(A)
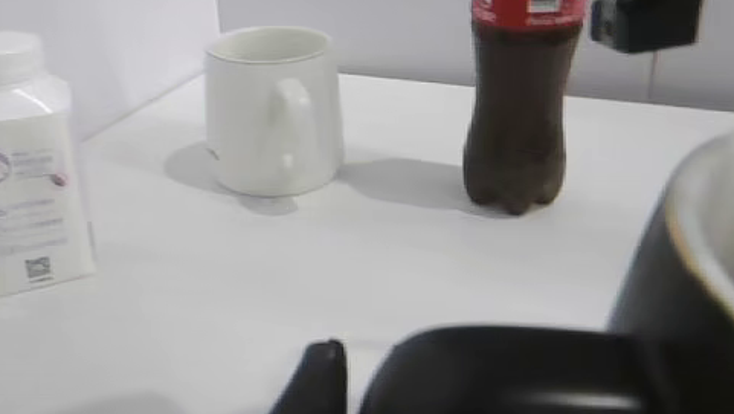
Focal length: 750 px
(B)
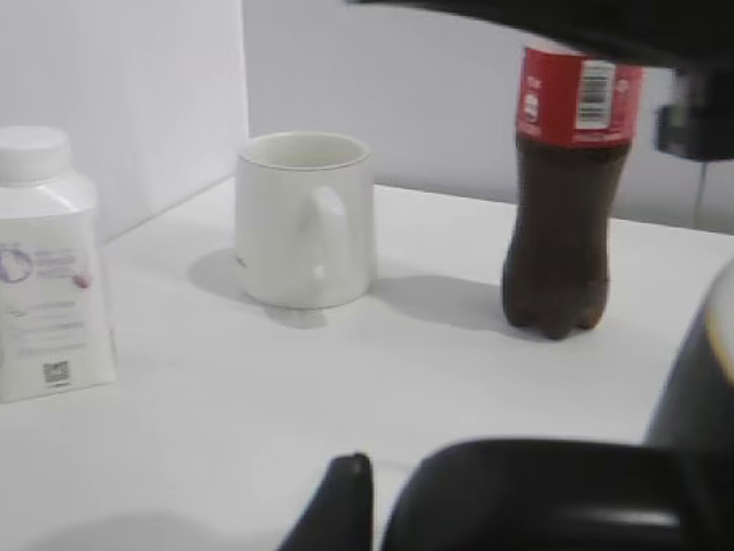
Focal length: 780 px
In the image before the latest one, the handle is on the right.
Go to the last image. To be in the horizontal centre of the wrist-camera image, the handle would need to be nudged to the left.
